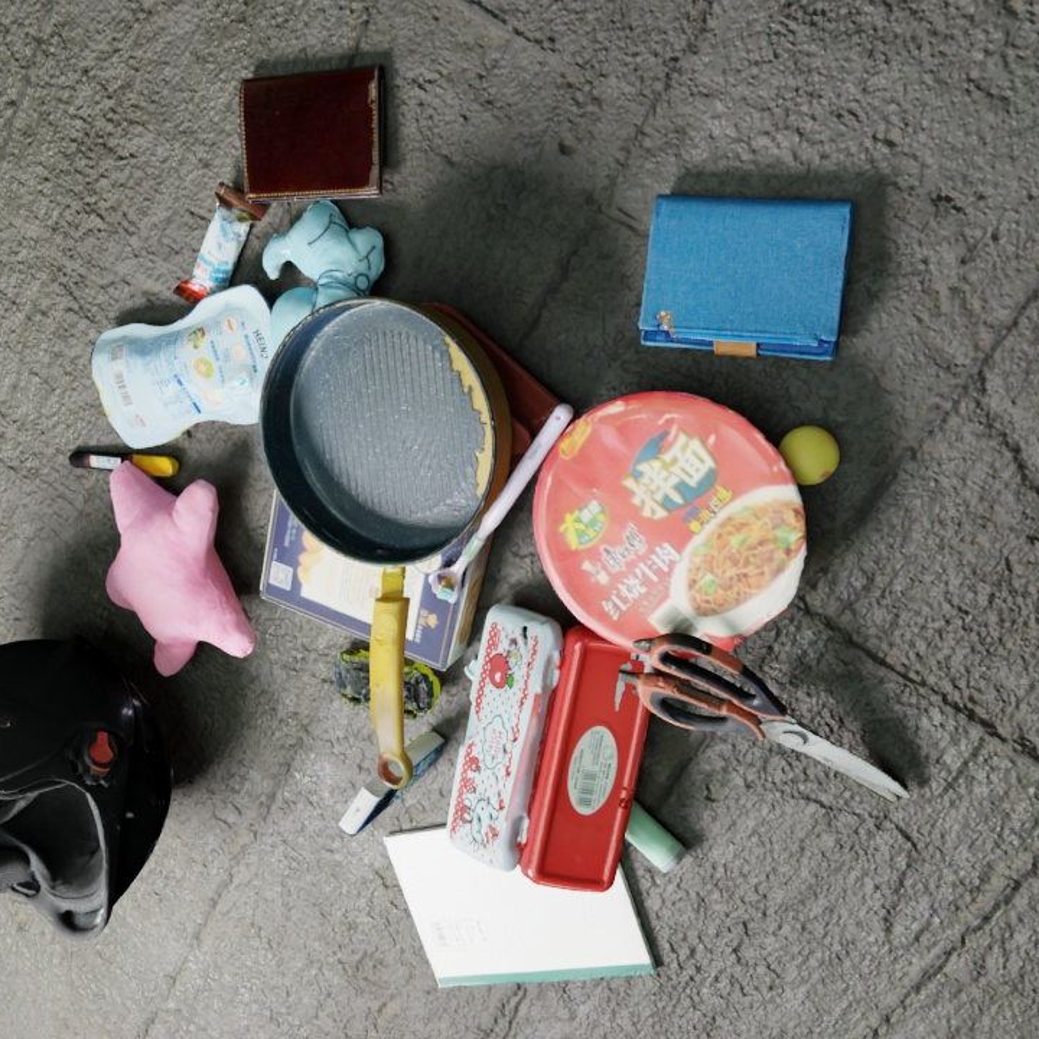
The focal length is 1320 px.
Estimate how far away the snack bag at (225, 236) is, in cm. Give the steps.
Edge pixels: (242, 194), (189, 303)
True size: about 9.9 cm
Size in pixels = sqrt((242 - 189)^2 + (303 - 194)^2) = 121 px
Depth = focal length * true size / size in pixels = 1320 * 9.9 / 121 = 108.0 cm
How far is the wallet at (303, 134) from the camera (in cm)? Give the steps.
Edge pixels: (243, 132), (380, 132)
True size: about 10.6 cm
Size in pixels = 380 - 243 = 137 px
Depth = focal length * true size / size in pixels = 1320 * 10.6 / 137 = 102.1 cm
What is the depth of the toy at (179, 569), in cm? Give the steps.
Edge pixels: (123, 462), (178, 672)
True size: about 19.1 cm
Size in pixels = sqrt((178 - 123)^2 + (672 - 462)^2) = 217 px
Depth = focal length * true size / size in pixels = 1320 * 19.1 / 217 = 116.2 cm
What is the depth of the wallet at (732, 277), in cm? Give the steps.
Edge pixels: (644, 277), (845, 277)
True size: about 13.6 cm
Size in pixels = 845 - 644 = 201 px
Depth = focal length * true size / size in pixels = 1320 * 13.6 / 201 = 89.3 cm
